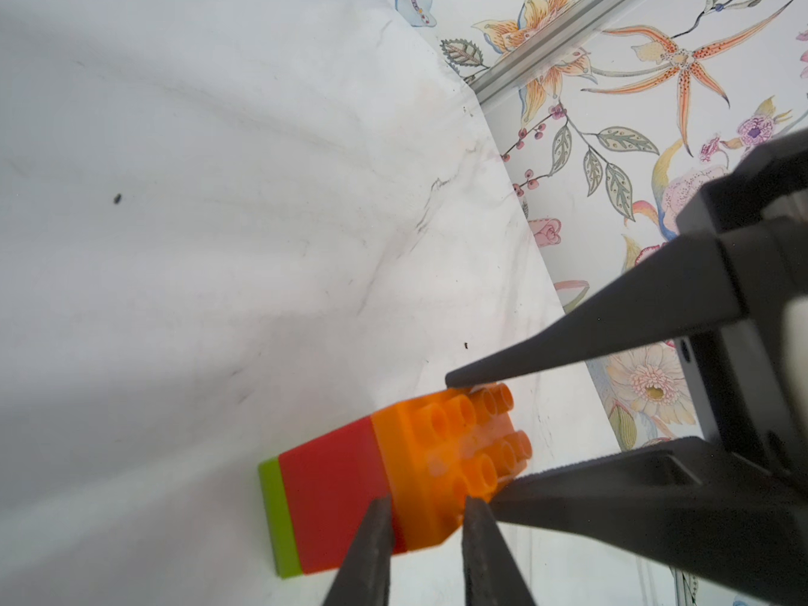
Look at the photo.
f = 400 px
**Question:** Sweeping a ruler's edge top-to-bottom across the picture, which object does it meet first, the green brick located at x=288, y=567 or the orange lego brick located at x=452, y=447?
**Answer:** the orange lego brick

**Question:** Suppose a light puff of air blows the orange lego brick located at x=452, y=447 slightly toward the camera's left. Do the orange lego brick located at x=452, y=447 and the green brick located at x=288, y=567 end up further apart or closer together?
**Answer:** closer together

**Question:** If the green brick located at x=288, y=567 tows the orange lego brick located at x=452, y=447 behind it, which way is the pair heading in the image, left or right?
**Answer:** left

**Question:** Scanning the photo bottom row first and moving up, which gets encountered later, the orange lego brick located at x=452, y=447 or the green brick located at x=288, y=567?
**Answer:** the orange lego brick

